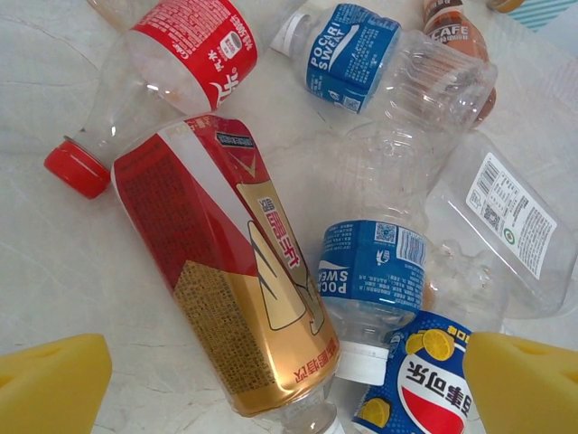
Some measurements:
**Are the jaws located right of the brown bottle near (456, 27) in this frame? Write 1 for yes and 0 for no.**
0

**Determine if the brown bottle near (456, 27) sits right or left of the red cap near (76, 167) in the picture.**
Right.

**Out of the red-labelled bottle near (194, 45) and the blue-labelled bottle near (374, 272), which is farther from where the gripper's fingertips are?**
The red-labelled bottle.

